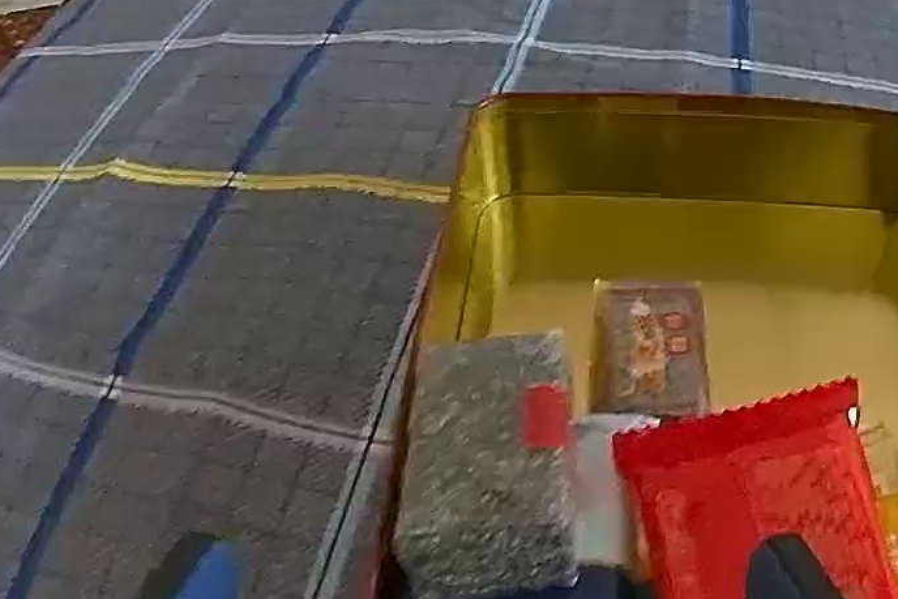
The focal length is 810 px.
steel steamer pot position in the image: Not in frame
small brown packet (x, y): [651, 346]
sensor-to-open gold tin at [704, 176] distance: 0.278 m
